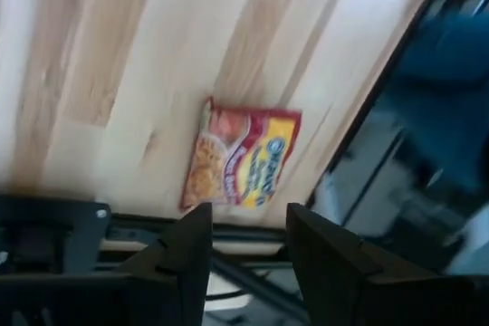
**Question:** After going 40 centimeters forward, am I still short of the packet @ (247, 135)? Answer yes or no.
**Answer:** no

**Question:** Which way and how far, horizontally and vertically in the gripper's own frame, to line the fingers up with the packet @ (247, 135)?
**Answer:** 1.5 centimeters right; 2.0 centimeters down

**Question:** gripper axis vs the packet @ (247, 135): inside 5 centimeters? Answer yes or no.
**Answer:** yes

